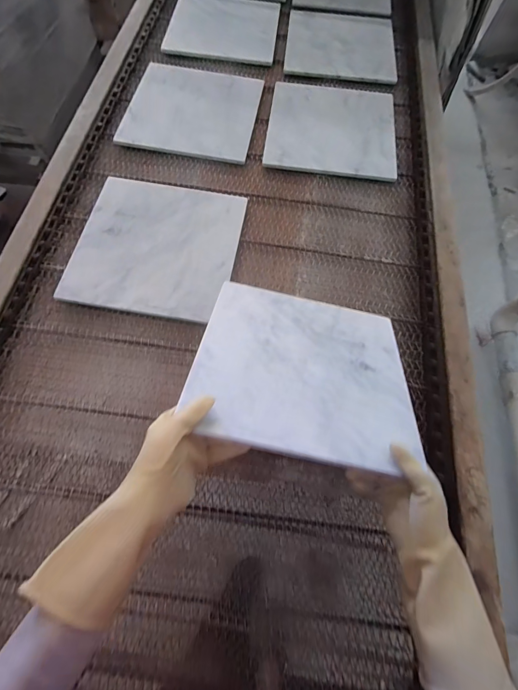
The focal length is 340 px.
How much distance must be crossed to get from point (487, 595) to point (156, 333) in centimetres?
62.5

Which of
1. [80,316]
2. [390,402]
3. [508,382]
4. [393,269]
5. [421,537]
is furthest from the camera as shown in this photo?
[508,382]

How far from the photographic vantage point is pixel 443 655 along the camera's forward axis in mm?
326

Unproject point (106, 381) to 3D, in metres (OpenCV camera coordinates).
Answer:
(-0.255, 0.060, 0.568)

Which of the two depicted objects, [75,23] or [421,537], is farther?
[75,23]

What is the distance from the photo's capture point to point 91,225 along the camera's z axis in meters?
0.671

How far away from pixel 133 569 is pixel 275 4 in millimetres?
1412

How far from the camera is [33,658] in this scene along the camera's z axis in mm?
275

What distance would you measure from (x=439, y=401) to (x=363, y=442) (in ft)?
0.787

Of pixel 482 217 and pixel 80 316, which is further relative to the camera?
pixel 482 217

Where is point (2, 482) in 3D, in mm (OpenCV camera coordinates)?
(-385, 205, 509)

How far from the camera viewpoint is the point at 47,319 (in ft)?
1.994

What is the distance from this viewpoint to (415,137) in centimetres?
82.3

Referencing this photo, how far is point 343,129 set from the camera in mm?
807

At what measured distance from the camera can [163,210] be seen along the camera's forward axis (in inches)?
27.15

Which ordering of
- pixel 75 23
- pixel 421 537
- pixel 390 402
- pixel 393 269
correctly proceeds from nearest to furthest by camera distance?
1. pixel 421 537
2. pixel 390 402
3. pixel 393 269
4. pixel 75 23

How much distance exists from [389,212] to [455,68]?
0.439 metres

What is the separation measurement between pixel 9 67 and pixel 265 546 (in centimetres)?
173.8

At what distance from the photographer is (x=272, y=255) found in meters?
0.682

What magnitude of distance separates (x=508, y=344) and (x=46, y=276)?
58.40 inches

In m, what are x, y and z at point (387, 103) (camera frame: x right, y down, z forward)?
(0.320, -0.604, 0.851)

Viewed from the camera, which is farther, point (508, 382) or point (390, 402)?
point (508, 382)

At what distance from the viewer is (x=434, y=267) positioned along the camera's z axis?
687 mm
